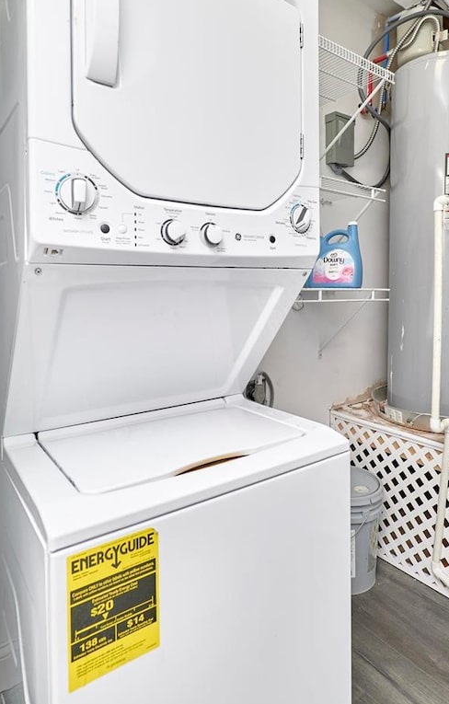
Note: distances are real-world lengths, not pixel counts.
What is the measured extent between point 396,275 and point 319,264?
2.16 ft

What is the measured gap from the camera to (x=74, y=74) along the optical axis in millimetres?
961

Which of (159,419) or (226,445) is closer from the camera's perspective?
(226,445)

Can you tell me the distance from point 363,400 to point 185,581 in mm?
2101

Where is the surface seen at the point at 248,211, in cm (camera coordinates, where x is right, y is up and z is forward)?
(7, 37, 125)

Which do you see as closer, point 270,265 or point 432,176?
point 270,265

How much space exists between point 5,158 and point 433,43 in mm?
2376

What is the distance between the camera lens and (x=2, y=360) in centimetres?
127

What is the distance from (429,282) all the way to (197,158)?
167 cm

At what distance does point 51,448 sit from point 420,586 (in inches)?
76.5

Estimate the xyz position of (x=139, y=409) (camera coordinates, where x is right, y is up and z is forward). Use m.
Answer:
(-0.26, -0.18, 1.46)

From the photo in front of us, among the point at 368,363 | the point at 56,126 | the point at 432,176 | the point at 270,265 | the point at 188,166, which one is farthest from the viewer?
the point at 368,363

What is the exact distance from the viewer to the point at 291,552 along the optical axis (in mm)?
1155

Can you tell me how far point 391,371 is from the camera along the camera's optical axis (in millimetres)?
2612

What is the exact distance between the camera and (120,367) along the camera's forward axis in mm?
1324

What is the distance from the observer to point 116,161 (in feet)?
3.35

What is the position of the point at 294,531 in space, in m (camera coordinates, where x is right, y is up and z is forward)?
(0.17, -0.44, 1.16)

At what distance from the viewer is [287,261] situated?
1356mm

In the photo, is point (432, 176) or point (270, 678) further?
point (432, 176)

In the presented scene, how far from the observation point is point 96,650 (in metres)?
0.88

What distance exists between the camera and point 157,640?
950 mm

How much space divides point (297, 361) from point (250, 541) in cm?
149

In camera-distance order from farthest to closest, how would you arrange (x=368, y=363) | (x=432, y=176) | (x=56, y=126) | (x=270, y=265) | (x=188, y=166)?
(x=368, y=363), (x=432, y=176), (x=270, y=265), (x=188, y=166), (x=56, y=126)
